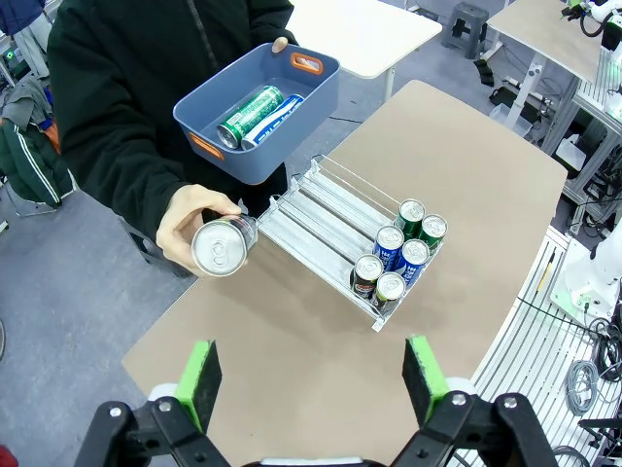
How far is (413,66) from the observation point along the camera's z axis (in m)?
2.498

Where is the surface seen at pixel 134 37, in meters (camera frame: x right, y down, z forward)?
(-0.324, -0.360, 0.506)

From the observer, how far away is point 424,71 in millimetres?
2471

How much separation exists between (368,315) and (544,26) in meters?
1.827

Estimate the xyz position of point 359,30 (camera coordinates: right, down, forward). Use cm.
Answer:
(18.9, -82.3, 123.2)

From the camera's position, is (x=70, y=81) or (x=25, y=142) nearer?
(x=70, y=81)

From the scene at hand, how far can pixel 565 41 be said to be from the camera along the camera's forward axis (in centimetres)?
127.4

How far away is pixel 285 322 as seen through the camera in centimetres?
70.7

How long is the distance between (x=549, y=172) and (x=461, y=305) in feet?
1.767

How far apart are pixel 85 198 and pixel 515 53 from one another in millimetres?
3879

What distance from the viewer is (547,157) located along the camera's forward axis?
0.894m

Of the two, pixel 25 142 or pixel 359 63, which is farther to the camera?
pixel 25 142

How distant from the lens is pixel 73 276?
1728mm

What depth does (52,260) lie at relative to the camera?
5.852 feet

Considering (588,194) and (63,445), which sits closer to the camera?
(63,445)

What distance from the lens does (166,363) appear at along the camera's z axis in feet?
2.188

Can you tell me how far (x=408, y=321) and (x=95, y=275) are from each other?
1.779 m

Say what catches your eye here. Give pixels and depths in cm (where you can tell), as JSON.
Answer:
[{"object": "blue can", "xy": [279, 114]}, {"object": "dispenser", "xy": [321, 219], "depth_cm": 81.1}, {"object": "green can", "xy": [250, 114], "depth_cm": 56.7}]
